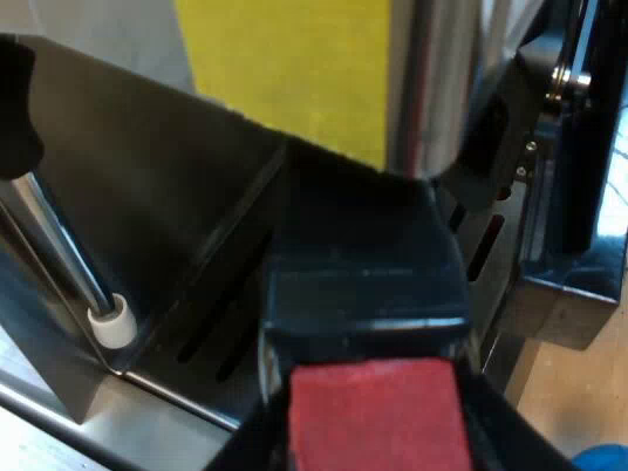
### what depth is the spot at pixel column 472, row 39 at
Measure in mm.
67mm

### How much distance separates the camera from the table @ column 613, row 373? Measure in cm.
30.7cm

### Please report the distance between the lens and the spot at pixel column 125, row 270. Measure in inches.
9.3in

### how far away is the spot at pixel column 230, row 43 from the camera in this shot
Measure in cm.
7.2cm

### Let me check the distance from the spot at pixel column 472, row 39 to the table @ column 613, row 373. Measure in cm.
27.9cm

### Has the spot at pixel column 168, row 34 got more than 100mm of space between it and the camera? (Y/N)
N

